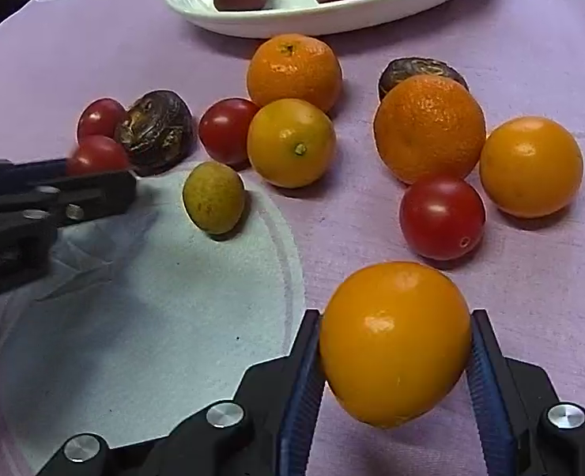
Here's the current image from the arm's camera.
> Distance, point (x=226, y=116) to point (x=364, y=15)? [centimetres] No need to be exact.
Approx. 10 cm.
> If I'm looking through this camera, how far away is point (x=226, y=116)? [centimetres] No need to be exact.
Approx. 21 cm.
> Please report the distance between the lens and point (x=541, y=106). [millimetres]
Approx. 201 mm.
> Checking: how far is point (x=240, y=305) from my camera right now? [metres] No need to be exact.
Approx. 0.18 m.
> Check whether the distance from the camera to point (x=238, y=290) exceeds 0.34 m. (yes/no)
No.
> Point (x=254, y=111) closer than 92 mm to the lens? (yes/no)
No.
